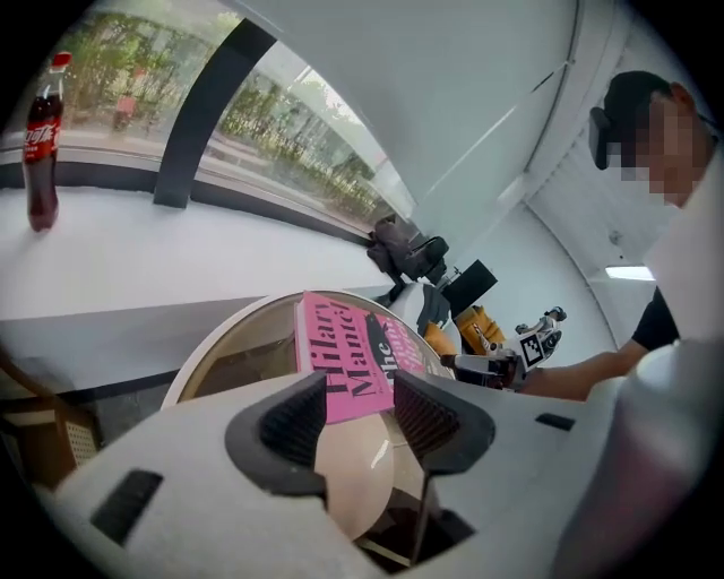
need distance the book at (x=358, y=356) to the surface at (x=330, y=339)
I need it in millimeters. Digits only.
43
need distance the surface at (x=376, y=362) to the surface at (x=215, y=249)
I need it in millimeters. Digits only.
354
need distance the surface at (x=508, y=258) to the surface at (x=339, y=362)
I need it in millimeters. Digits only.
3591
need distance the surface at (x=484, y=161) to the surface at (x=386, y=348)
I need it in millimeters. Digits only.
1284
